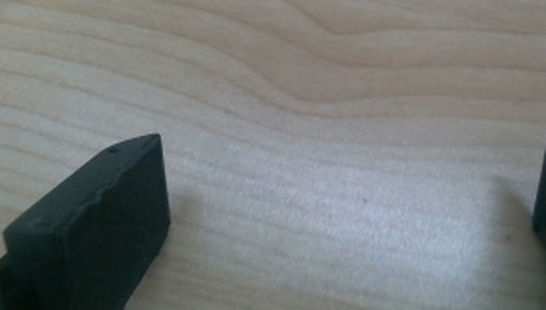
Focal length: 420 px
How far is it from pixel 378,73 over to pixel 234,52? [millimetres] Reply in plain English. The direct distance between pixel 378,73 and pixel 234,52 works out to 44 millimetres.
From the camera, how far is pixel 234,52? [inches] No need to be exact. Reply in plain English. The distance from the camera to pixel 234,52 is 5 inches.
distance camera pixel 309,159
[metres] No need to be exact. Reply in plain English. In camera coordinates, pixel 309,159 has a depth of 0.11 metres.
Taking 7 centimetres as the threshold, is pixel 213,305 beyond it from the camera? yes
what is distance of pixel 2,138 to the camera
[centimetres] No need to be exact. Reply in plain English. From where the picture was taken, pixel 2,138 is about 12 centimetres away.
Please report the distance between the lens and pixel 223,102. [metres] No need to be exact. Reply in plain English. Pixel 223,102 sits 0.12 metres from the camera.
